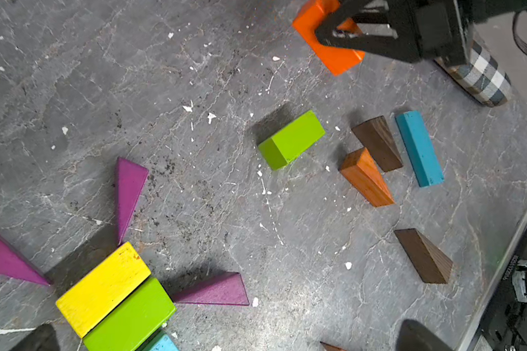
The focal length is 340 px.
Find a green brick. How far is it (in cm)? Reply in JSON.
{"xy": [145, 310], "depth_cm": 24.5}
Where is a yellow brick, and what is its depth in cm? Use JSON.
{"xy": [91, 299], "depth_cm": 23.4}
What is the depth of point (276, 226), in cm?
33.4
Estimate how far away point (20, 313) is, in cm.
24.2
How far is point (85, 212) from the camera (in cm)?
27.4
